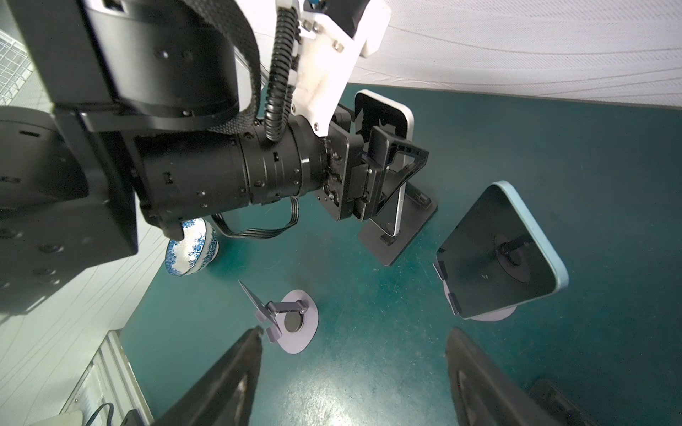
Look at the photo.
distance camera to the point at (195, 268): 46.0 cm
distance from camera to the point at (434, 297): 31.2 cm
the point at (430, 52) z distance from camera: 38.3 cm
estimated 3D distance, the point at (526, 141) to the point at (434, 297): 23.8 cm
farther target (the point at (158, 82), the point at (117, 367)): the point at (117, 367)
